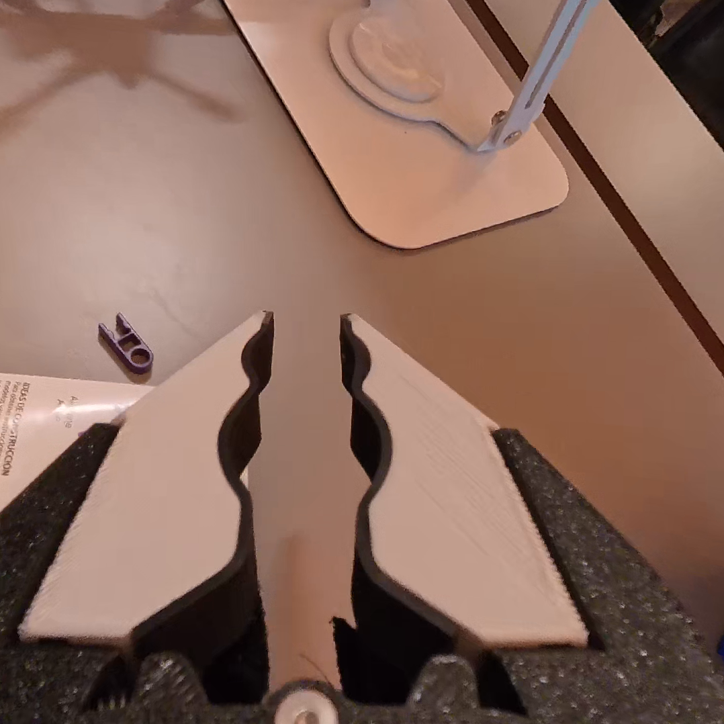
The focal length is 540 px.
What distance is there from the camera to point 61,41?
242 mm

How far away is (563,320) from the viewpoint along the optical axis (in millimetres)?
306

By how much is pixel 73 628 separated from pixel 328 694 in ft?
0.100

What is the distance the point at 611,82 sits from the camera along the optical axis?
0.439 m

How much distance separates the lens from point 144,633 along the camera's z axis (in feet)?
0.196

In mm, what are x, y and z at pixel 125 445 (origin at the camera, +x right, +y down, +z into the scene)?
(-40, 14, 86)

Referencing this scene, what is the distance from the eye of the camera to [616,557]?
0.075 metres

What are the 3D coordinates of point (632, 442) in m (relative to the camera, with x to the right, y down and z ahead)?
(0.135, 0.042, 0.288)

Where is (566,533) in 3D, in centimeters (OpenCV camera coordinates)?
(2.8, 2.4, 7.8)

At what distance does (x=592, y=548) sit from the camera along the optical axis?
0.076 m

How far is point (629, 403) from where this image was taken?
0.982 feet

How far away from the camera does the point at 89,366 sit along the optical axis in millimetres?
188

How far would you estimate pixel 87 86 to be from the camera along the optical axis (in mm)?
238
